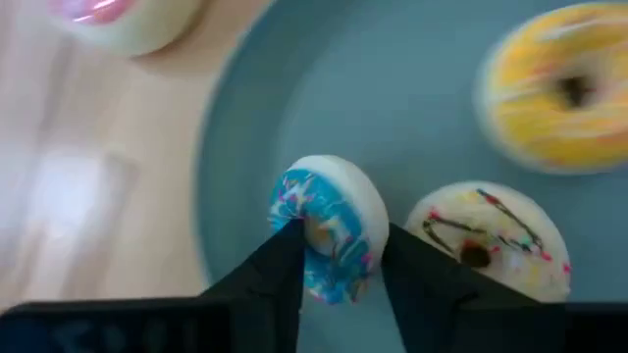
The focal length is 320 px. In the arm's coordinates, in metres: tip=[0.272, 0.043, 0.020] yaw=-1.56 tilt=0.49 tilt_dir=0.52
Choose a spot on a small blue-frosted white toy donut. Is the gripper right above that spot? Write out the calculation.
Small blue-frosted white toy donut: at (329, 230)
Going straight down, the gripper lands at: (345, 234)
Gap right in the picture: about -0.001 m
Gap up in the picture: about 0.003 m
Picture right, in the arm's axes = (cos(yaw), sin(yaw)) = (cos(-1.56), sin(-1.56)) = (0.011, -1.000)
Picture up, in the arm's axes = (-sin(yaw), cos(yaw)) = (1.000, 0.011)
Move = gap right * picture right + gap up * picture up = -0.001 * (0.011, -1.000) + 0.003 * (1.000, 0.011) = (0.003, 0.001) m
Goal = tip + move = (0.272, 0.043) + (0.003, 0.001) = (0.275, 0.044) m
Length of the move = sqrt(0.003^2 + 0.001^2) = 0.003 m
Lined up (within 0.02 m)? 0.003 < 0.02, so yes
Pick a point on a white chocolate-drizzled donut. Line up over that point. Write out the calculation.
White chocolate-drizzled donut: at (491, 240)
Going straight down, the gripper lands at: (345, 234)
Gap right in the picture: about 0.044 m
Gap up in the picture: about 0.000 m
Picture right, in the arm's axes = (cos(yaw), sin(yaw)) = (cos(-1.56), sin(-1.56)) = (0.011, -1.000)
Picture up, in the arm's axes = (-sin(yaw), cos(yaw)) = (1.000, 0.011)
Move = gap right * picture right + gap up * picture up = 0.044 * (0.011, -1.000) + 0.000 * (1.000, 0.011) = (0.000, -0.044) m
Goal = tip + move = (0.272, 0.043) + (0.000, -0.044) = (0.272, -0.001) m
Length of the move = sqrt(0.000^2 + (-0.044)^2) = 0.044 m
Lined up before moving (within 0.02 m)? 0.044 >= 0.02, so no
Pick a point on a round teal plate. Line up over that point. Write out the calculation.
Round teal plate: at (393, 117)
Going straight down, the gripper lands at: (345, 234)
Gap right in the picture: about 0.016 m
Gap up in the picture: about 0.044 m
Picture right, in the arm's axes = (cos(yaw), sin(yaw)) = (cos(-1.56), sin(-1.56)) = (0.011, -1.000)
Picture up, in the arm's axes = (-sin(yaw), cos(yaw)) = (1.000, 0.011)
Move = gap right * picture right + gap up * picture up = 0.016 * (0.011, -1.000) + 0.044 * (1.000, 0.011) = (0.044, -0.016) m
Goal = tip + move = (0.272, 0.043) + (0.044, -0.016) = (0.316, 0.027) m
Length of the move = sqrt(0.044^2 + (-0.016)^2) = 0.047 m
Lined up before moving (within 0.02 m)? 0.047 >= 0.02, so no
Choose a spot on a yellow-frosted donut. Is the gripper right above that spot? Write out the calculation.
Yellow-frosted donut: at (559, 93)
Going straight down, the gripper lands at: (345, 234)
Gap right in the picture: about 0.065 m
Gap up in the picture: about 0.043 m
Picture right, in the arm's axes = (cos(yaw), sin(yaw)) = (cos(-1.56), sin(-1.56)) = (0.011, -1.000)
Picture up, in the arm's axes = (-sin(yaw), cos(yaw)) = (1.000, 0.011)
Move = gap right * picture right + gap up * picture up = 0.065 * (0.011, -1.000) + 0.043 * (1.000, 0.011) = (0.044, -0.065) m
Goal = tip + move = (0.272, 0.043) + (0.044, -0.065) = (0.316, -0.022) m
Length of the move = sqrt(0.044^2 + (-0.065)^2) = 0.078 m
Lined up (within 0.02 m)? 0.078 >= 0.02, so no
